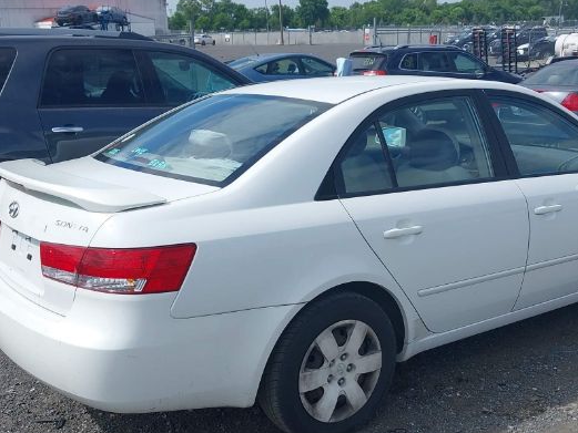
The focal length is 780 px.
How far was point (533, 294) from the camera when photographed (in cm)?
433

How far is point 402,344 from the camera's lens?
12.8 feet

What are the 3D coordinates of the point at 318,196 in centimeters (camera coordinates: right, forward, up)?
(14, 351, 9)

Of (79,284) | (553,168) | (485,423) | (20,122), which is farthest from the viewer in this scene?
(20,122)

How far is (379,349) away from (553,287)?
4.43ft

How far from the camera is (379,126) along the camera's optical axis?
3.83m

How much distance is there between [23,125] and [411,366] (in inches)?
139

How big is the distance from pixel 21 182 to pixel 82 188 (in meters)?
0.46

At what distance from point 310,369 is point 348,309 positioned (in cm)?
32

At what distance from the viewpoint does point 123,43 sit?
6.79 meters

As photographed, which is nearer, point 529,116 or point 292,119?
point 292,119

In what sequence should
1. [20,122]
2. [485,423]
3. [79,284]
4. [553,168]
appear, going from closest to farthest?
[79,284], [485,423], [553,168], [20,122]

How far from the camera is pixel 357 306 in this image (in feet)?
11.5

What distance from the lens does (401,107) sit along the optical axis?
395 cm

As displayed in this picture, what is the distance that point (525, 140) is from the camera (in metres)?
4.50

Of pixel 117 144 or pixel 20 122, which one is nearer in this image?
pixel 117 144

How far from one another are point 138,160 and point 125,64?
3.00 meters

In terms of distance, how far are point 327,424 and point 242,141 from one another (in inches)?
55.0

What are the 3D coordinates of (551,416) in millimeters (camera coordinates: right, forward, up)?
(1323, 3809, -1010)

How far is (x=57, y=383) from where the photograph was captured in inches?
127

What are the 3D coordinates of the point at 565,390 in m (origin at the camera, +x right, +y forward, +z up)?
(1.49, 4.10, -0.94)

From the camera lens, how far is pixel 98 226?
123 inches

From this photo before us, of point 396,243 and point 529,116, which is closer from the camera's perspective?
point 396,243
